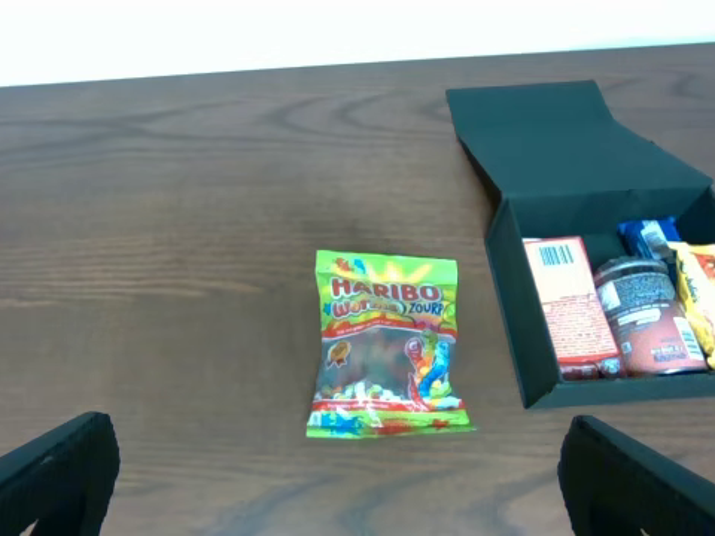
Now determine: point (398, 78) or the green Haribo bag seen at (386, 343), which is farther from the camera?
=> point (398, 78)
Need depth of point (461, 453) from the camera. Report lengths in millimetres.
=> ~424 millimetres
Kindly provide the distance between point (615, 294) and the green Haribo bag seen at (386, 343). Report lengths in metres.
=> ~0.206 metres
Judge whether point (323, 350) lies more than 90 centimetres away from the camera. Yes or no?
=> no
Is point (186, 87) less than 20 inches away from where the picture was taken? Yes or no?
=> no
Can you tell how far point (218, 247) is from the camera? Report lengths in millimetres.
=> ~528 millimetres
